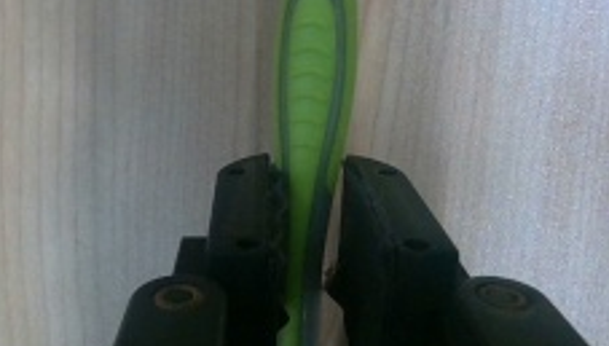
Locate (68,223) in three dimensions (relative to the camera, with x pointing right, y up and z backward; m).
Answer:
(-0.058, -0.012, -0.138)

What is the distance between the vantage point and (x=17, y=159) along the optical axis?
138 mm

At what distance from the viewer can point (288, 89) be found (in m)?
0.09

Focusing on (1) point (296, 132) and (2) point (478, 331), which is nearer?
(2) point (478, 331)

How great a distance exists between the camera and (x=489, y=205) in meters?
0.12

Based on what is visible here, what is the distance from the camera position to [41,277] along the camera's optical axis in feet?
0.46

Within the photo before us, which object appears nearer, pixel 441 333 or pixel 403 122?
pixel 441 333

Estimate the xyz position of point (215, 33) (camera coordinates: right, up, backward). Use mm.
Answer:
(-20, 31, -129)

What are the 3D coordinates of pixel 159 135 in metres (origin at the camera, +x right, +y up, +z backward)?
(-0.034, 0.009, -0.133)

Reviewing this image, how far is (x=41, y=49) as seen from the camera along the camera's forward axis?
13.5 cm

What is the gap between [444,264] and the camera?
0.07m

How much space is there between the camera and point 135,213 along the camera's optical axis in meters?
0.14

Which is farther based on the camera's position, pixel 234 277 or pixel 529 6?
pixel 529 6

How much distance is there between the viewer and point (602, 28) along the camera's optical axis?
119 millimetres

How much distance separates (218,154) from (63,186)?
4.0 centimetres

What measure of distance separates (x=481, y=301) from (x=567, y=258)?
65 mm

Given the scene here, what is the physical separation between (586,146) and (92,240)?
11.0 centimetres

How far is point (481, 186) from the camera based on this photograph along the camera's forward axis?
0.407ft

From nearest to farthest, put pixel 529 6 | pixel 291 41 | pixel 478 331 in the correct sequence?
pixel 478 331 < pixel 291 41 < pixel 529 6

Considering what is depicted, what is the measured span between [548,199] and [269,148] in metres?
0.06

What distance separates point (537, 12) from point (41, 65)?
0.11 m

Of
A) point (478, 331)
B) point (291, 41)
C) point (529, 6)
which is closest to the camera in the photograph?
point (478, 331)
